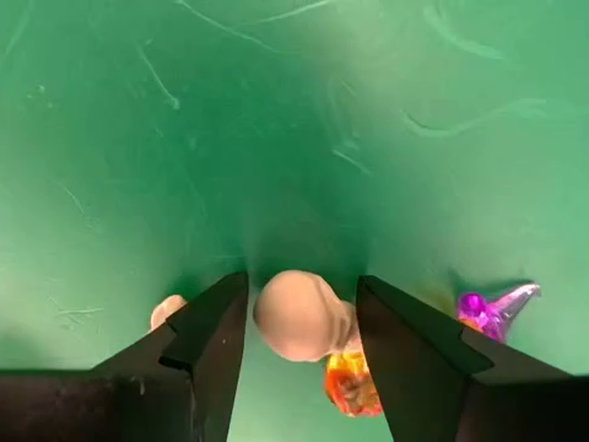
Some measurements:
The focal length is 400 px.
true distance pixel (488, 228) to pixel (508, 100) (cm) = 3.4
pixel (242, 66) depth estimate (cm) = 8.9
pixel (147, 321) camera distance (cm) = 11.2
